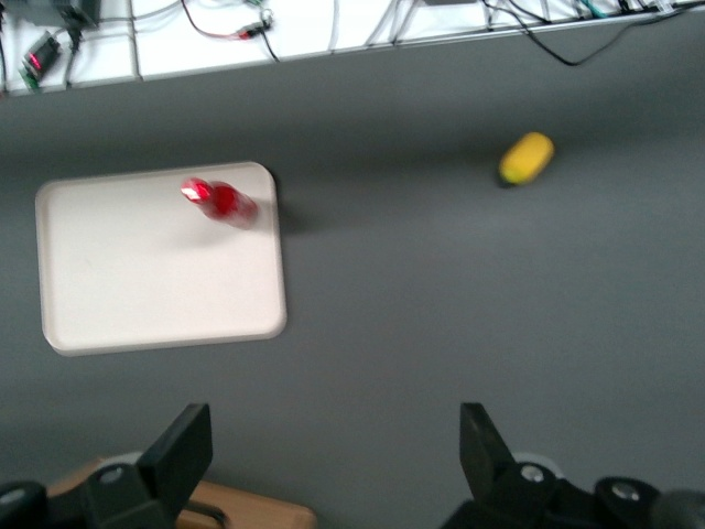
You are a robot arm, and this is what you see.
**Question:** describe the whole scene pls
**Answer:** A grey surface with a white rectangular tray on the left, and a shiny red bottle-like item at the tray's upper right. A small yellow object with a dark end sits on the grey surface to the right. Black gripper parts show at the bottom, with cables and a white surface along the top.

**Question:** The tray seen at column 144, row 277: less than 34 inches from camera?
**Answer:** yep

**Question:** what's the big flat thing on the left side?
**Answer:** It's a white tray with rounded corners.

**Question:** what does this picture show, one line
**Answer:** A robot workspace with a red bottle-like item on a white tray, a yellow object off to the right, and black gripper parts in the foreground.

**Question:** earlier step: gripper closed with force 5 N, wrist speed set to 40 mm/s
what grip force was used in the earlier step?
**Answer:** 5 N

